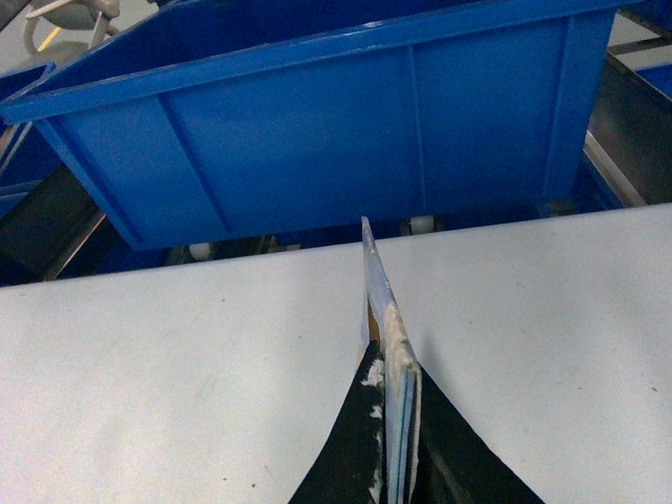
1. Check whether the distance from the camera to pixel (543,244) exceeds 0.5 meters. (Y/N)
N
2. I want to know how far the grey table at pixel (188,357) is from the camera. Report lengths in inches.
11.5 inches
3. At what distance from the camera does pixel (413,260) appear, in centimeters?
29.8 centimeters
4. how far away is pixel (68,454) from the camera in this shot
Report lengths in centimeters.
26.8 centimeters
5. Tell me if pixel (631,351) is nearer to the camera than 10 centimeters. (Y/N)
N
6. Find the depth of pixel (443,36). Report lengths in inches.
10.6 inches
